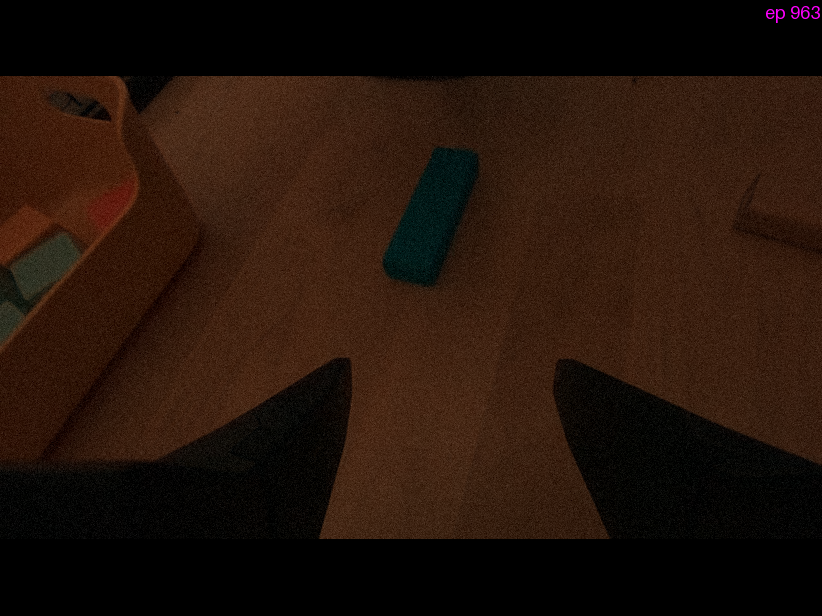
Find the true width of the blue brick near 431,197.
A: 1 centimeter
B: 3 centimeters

B

